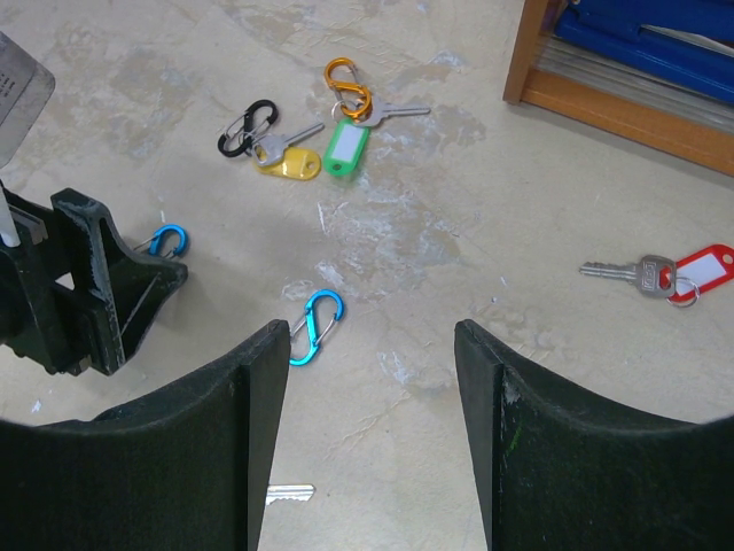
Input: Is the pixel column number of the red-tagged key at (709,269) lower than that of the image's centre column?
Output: no
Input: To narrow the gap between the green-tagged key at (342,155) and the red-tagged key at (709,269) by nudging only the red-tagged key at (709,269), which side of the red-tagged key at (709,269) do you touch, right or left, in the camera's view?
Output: right
